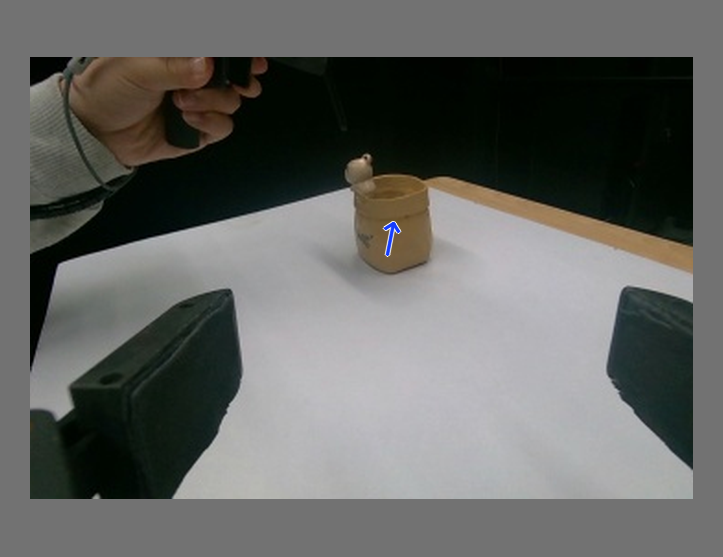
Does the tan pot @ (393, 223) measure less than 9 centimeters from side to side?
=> yes
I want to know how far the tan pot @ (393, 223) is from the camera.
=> 36.8 centimeters
